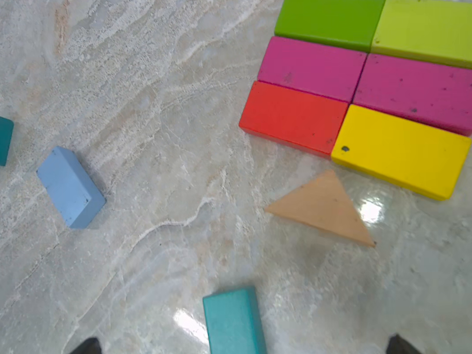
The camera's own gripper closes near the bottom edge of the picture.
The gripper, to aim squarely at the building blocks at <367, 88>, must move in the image up.
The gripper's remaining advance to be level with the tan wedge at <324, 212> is 66 mm.
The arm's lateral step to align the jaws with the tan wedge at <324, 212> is 36 mm to the right.
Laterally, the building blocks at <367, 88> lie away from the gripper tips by 65 mm to the right.
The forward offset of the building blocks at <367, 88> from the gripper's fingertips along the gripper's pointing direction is 109 mm.
